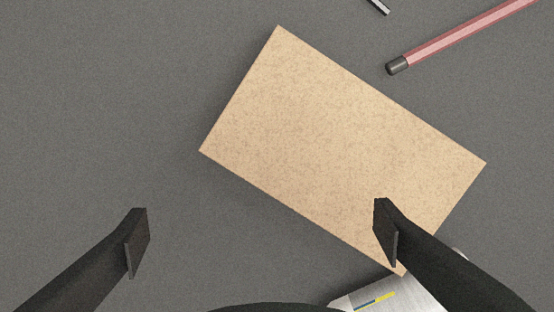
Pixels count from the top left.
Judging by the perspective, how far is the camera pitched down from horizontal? 76°.
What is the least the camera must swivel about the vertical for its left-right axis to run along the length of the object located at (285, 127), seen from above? 33°.
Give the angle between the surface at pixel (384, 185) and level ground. 0°.
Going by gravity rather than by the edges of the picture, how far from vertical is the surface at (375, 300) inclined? 21°.
